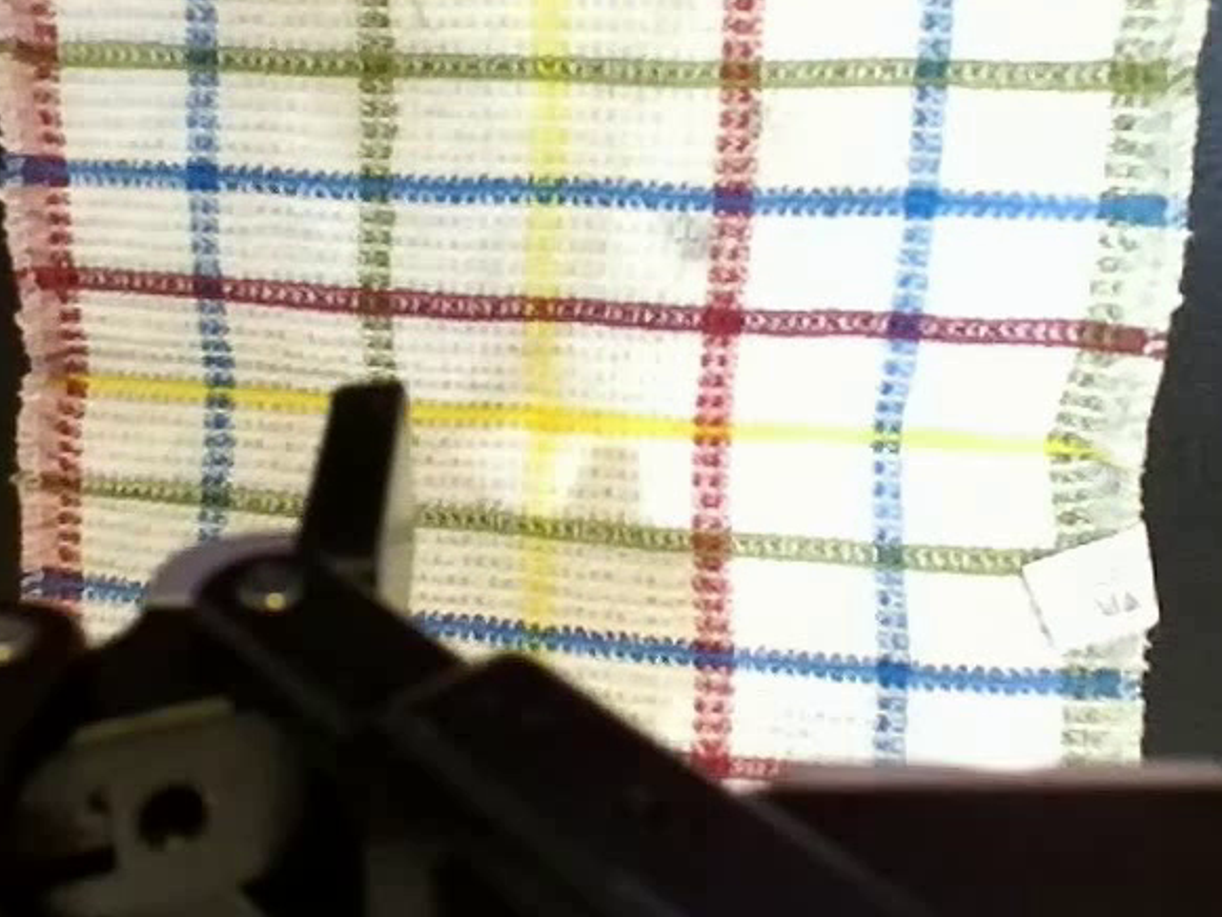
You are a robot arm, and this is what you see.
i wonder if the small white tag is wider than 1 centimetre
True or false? True
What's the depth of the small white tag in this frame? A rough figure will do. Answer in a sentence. It's roughly 36 centimetres from the lens.
